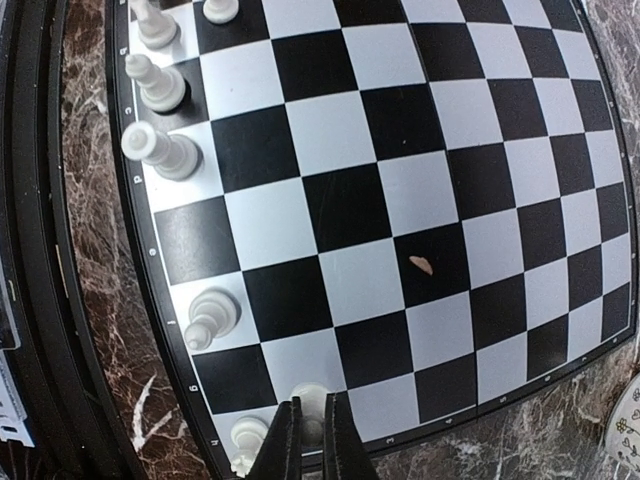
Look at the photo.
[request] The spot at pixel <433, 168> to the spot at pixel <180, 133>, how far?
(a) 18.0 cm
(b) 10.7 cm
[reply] b
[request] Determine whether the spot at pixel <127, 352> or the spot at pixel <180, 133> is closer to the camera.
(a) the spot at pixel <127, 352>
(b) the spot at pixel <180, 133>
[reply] b
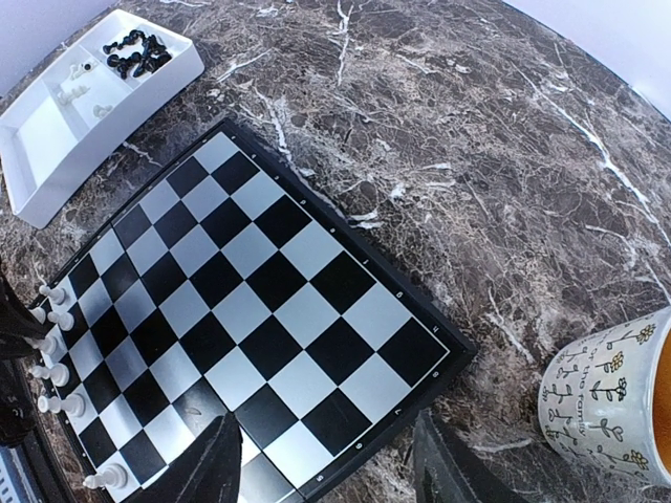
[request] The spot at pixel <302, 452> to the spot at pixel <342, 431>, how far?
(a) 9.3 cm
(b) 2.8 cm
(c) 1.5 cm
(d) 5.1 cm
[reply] b
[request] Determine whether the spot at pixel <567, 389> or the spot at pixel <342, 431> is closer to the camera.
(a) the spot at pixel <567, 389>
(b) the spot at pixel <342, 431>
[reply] a
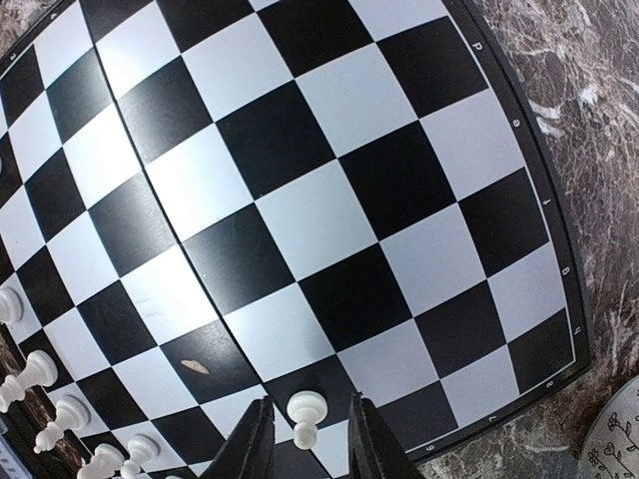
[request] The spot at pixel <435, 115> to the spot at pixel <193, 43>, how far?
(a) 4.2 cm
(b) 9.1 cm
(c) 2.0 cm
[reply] b
